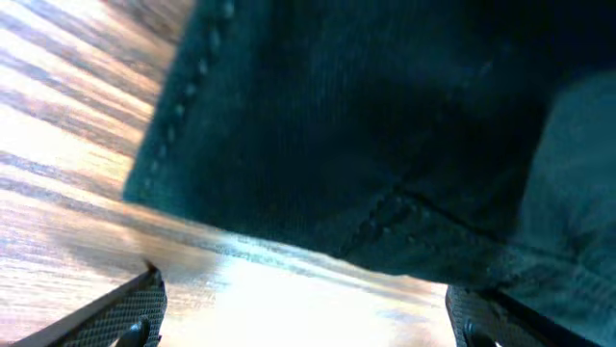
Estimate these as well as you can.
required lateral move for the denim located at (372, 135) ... Right.
